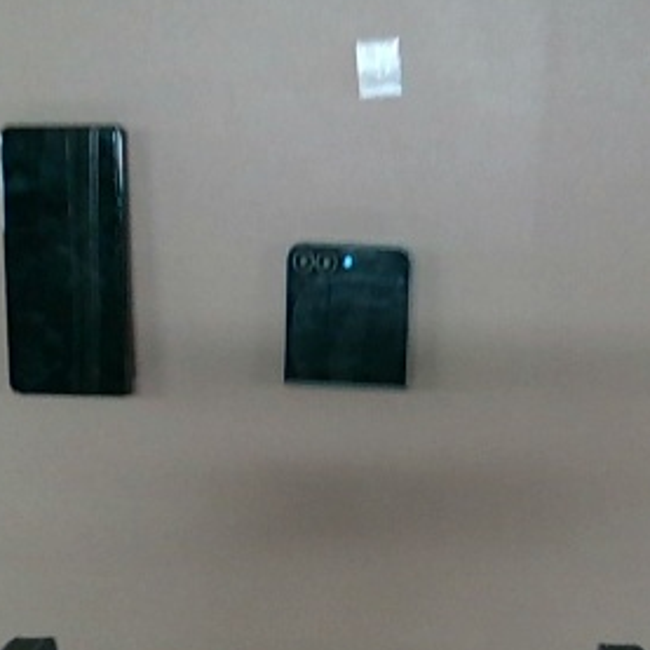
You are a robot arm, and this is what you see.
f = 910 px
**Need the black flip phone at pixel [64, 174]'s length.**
about 0.153 m

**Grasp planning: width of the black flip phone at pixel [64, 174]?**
about 0.071 m

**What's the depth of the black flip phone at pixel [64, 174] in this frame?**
about 0.516 m

